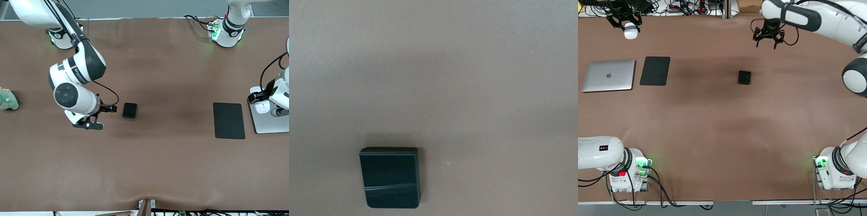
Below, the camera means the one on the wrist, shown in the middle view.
the phone at x=390, y=177 grasp width: 71 mm
the phone at x=390, y=177 camera distance: 340 mm
